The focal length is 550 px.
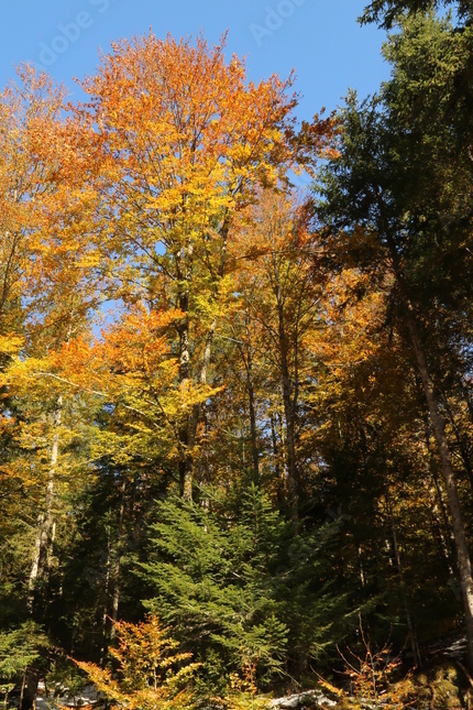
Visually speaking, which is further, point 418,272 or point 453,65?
point 418,272

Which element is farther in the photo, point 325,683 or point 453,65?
point 453,65

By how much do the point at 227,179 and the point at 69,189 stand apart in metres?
3.28

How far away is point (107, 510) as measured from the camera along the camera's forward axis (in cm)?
1661

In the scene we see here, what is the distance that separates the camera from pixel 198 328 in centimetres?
1197

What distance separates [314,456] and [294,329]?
533 cm

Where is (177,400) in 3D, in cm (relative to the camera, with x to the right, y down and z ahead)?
(-110, 84, 1001)

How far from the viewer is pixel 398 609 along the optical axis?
1345cm

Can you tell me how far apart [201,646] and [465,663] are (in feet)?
21.3

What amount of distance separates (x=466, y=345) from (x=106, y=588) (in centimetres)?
1313

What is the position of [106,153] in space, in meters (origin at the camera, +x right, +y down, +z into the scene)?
(-2.66, -4.06, 11.16)

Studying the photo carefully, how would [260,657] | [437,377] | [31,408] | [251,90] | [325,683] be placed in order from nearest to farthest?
1. [325,683]
2. [260,657]
3. [251,90]
4. [437,377]
5. [31,408]

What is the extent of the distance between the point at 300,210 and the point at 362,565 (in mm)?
10446

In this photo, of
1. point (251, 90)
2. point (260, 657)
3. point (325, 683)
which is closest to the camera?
point (325, 683)

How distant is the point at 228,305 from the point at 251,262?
385 centimetres

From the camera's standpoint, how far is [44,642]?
41.4 ft

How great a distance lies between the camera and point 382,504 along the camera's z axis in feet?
57.6

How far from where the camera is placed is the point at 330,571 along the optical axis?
13990 mm

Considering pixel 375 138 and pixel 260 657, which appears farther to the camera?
pixel 375 138

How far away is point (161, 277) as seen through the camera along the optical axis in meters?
11.7

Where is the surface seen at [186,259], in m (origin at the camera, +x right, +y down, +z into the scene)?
(-1.08, -2.01, 11.64)

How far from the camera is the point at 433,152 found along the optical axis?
36.2ft

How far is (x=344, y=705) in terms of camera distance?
867cm
